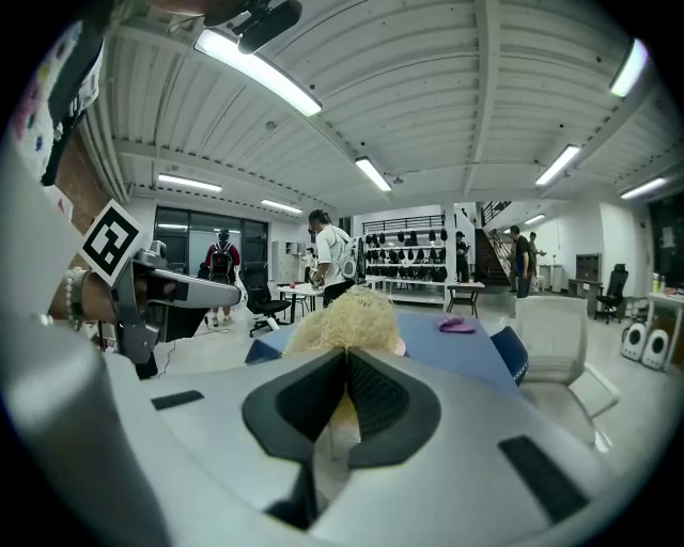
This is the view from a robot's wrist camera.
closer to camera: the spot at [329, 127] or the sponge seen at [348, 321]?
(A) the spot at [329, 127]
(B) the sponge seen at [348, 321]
(B)
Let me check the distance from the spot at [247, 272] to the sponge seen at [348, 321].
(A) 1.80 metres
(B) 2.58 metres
(B)
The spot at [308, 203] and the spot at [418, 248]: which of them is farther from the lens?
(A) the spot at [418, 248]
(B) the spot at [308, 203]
(B)
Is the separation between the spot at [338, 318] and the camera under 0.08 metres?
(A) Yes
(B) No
(B)
